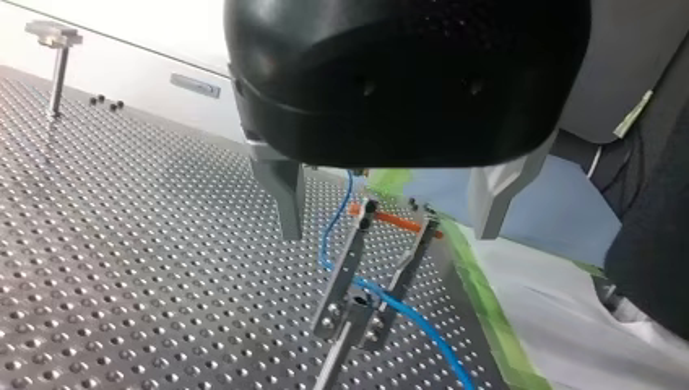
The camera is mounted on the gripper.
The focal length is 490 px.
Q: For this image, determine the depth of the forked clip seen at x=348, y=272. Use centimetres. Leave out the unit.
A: 19.5
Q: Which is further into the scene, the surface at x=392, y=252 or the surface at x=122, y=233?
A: surface at x=392, y=252
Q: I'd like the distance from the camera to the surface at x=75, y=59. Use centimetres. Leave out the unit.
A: 118.6
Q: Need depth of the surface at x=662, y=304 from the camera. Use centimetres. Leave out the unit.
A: 74.1
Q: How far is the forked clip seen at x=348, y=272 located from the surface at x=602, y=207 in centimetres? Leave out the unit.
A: 111.0
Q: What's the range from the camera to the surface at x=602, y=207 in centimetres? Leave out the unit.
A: 114.1
